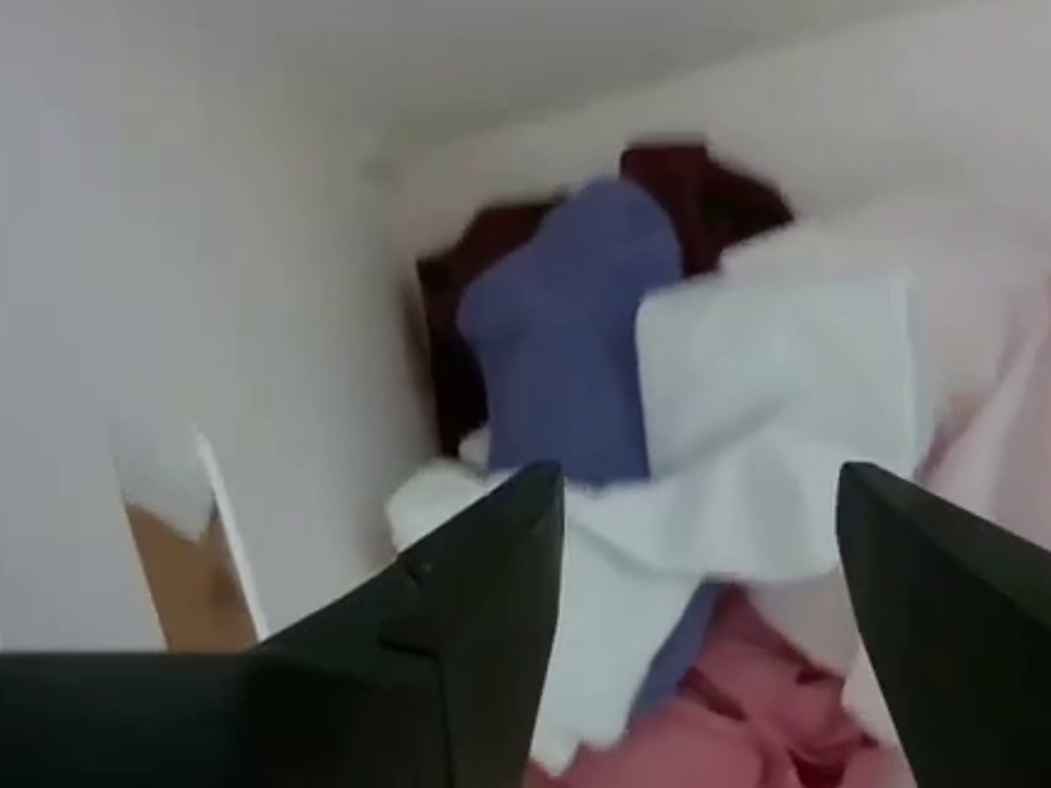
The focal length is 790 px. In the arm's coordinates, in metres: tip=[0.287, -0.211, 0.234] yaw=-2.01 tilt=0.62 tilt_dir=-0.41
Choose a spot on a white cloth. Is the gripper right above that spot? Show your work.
White cloth: pixel (772, 400)
Spot straight below the gripper: (682, 534)
Gap right in the picture ~ 0.025 m
Gap up in the picture ~ 0.035 m
Picture right, in the arm's axes = (cos(yaw), sin(yaw)) = (cos(-2.01), sin(-2.01)) = (-0.425, -0.905)
Picture up, in the arm's axes = (-sin(yaw), cos(yaw)) = (0.905, -0.425)
Move = gap right * picture right + gap up * picture up = 0.025 * (-0.425, -0.905) + 0.035 * (0.905, -0.425) = (0.021, -0.038) m
Goal = tip + move = (0.287, -0.211) + (0.021, -0.038) = (0.308, -0.249) m
Length of the move = sqrt(0.021**2 + (-0.038)**2) = 0.043 m
Lined up (within 0.02 m)? 0.043 >= 0.02, so no
